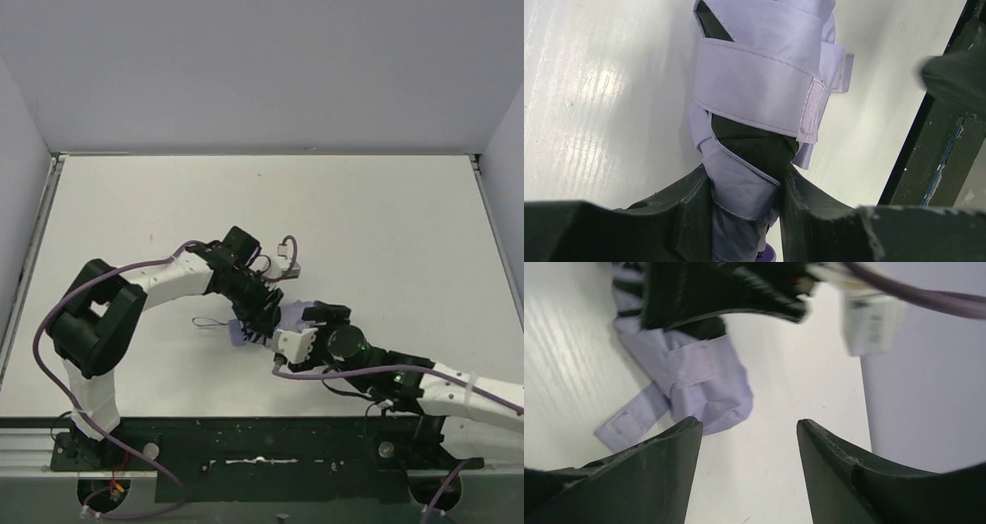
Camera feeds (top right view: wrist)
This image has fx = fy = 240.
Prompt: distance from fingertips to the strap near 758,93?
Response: 0.063 m

